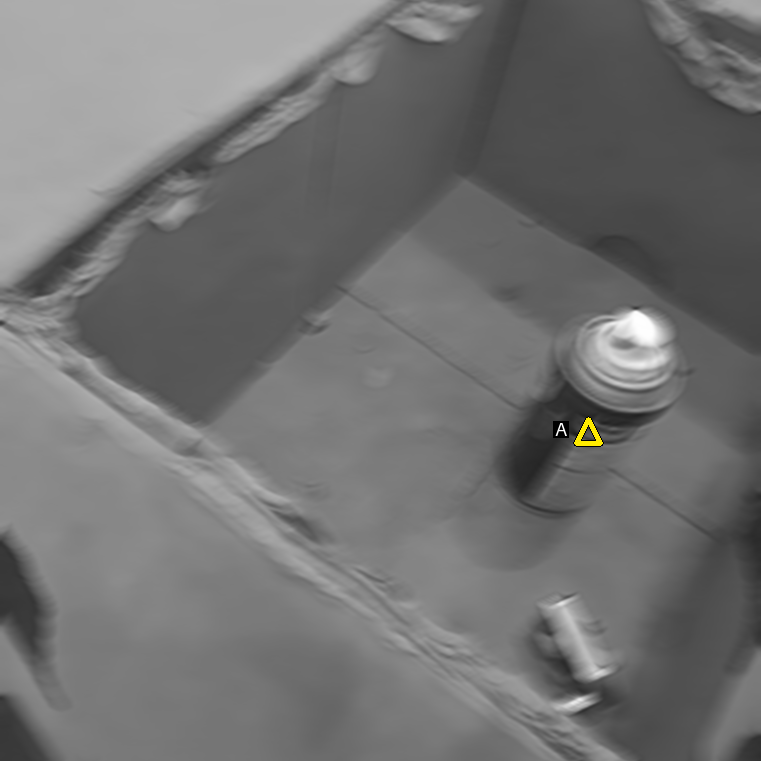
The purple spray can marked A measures 1.6 in across.
